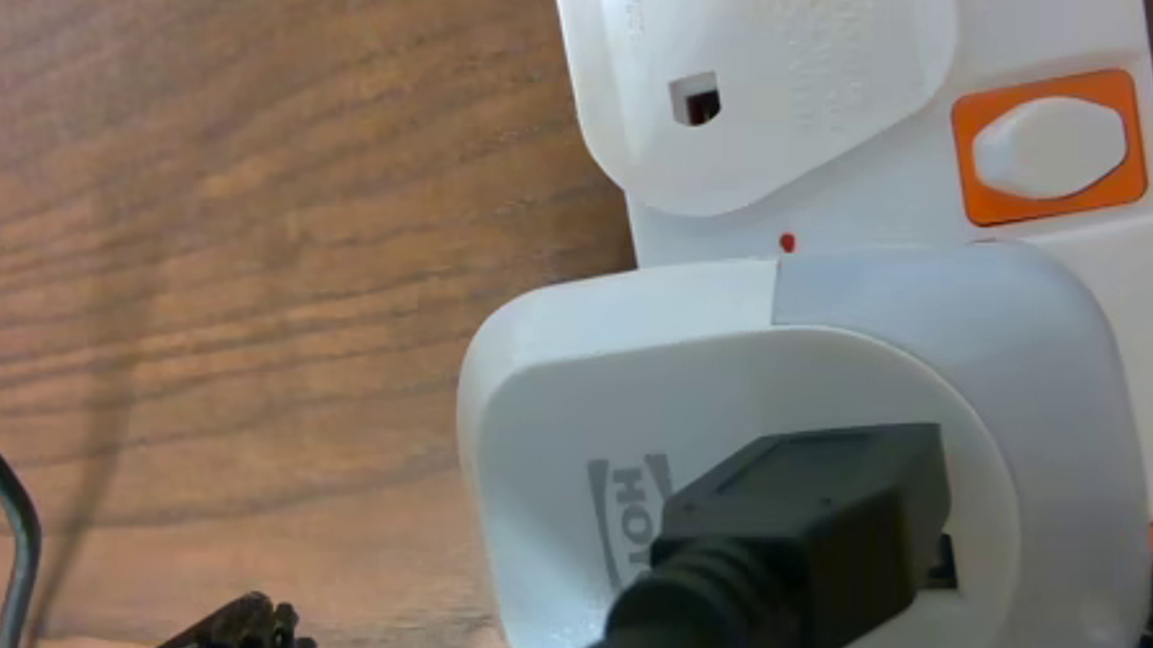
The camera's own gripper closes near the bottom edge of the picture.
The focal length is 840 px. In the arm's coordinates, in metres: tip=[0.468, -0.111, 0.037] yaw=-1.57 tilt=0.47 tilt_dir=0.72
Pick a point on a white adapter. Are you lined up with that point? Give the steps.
White adapter: pixel (857, 40)
Spot straight below the gripper: (746, 528)
Gap right in the image ≈ 0.019 m
Gap up in the image ≈ 0.068 m
Image right, in the arm's axes = (cos(yaw), sin(yaw)) = (cos(-1.57), sin(-1.57)) = (0.001, -1.000)
Image up, in the arm's axes = (-sin(yaw), cos(yaw)) = (1.000, 0.001)
Move = gap right × image right + gap up × image up = 0.019 × (0.001, -1.000) + 0.068 × (1.000, 0.001) = (0.068, -0.019) m
Target = tip + move = (0.468, -0.111) + (0.068, -0.019) = (0.536, -0.130) m
Length of the move = √(0.068² + (-0.019)²) = 0.071 m
Lined up (within 0.02 m)? 0.071 ≥ 0.02, so no
